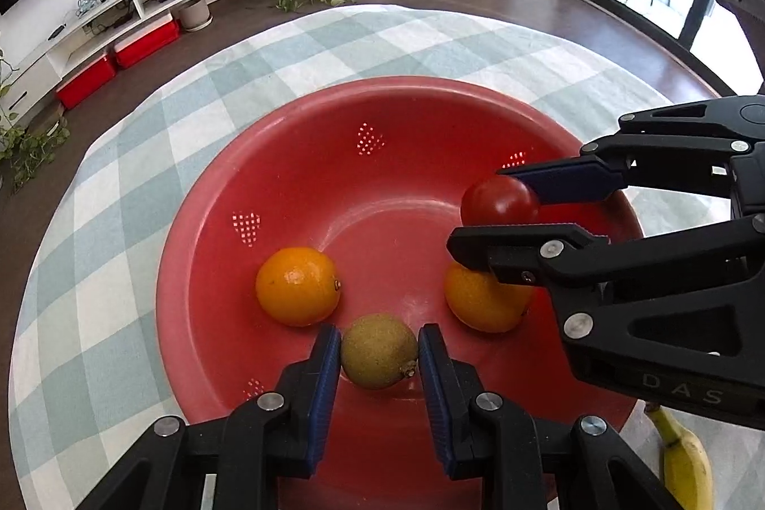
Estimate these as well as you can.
To crop the orange located at (296,286) out of this picture while leaving the tomato located at (500,199) in, which edge, right or left, should the crop come from?
left
Suppose the orange located at (296,286) and the tomato located at (500,199) switched positions. On which side of the orange located at (296,286) would the tomato located at (500,199) then be, right or left?
left
Which image half, left or right, should the arm drop a lid in so it is on the other side from the part of the green-and-white checked cloth located at (99,283)?
right
